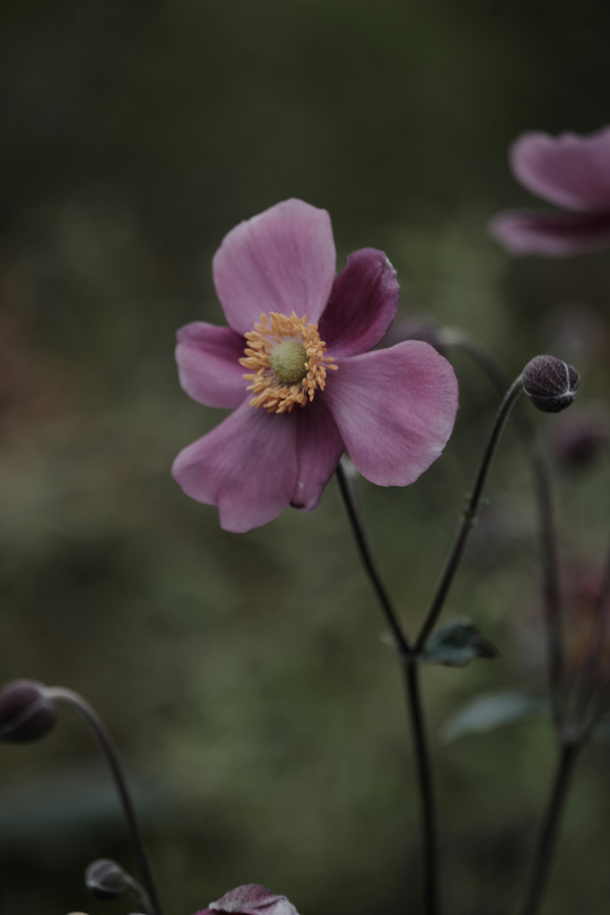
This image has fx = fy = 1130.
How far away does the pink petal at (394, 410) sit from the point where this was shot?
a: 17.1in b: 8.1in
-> b
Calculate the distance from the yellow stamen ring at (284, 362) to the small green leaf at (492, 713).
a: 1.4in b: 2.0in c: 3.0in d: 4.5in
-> d
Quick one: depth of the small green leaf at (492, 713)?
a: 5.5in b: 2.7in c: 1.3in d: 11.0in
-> d
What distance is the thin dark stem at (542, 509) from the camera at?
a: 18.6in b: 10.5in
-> b
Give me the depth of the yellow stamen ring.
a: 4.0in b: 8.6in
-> b
